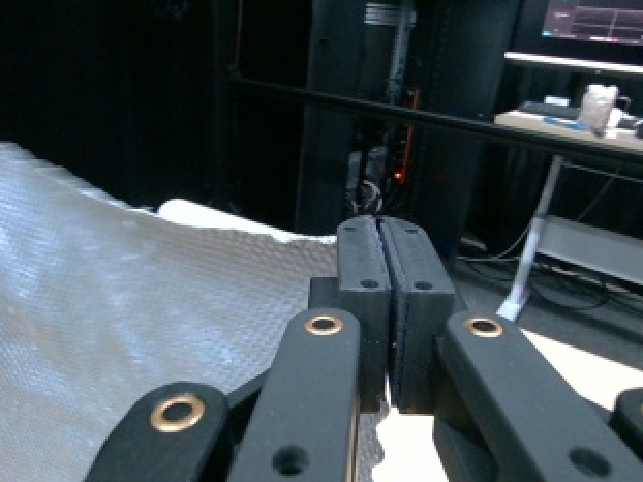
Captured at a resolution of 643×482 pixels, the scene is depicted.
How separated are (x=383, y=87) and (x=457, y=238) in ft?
2.653

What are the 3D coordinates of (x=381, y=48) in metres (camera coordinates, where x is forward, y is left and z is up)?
(1.909, -0.259, 0.824)

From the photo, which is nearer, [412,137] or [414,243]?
[414,243]

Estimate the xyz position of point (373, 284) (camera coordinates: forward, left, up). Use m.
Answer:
(0.082, -0.010, -0.008)

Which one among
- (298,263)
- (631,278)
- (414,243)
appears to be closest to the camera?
(414,243)

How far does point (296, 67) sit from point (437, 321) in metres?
1.476

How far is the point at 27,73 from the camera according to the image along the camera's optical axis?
1.129 m

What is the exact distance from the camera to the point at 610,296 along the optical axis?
1773 millimetres

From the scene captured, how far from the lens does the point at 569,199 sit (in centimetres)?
170.3

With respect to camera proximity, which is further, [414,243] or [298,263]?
[298,263]

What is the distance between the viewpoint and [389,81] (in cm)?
199.2

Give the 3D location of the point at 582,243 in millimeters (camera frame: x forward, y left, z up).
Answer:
(1482, -885, -7)

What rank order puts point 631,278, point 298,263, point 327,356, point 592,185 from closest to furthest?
point 327,356
point 298,263
point 631,278
point 592,185

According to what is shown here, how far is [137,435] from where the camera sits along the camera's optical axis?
5.3 cm

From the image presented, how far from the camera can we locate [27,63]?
1121 millimetres

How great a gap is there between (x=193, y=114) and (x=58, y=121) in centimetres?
42.3

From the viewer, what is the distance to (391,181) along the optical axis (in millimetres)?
2080

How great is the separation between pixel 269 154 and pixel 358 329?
159.6cm

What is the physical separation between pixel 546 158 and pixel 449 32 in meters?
0.683

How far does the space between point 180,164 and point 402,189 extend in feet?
3.351

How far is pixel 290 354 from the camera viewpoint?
0.065m

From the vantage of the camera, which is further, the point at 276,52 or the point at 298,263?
the point at 276,52

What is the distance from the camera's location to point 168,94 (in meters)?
1.440
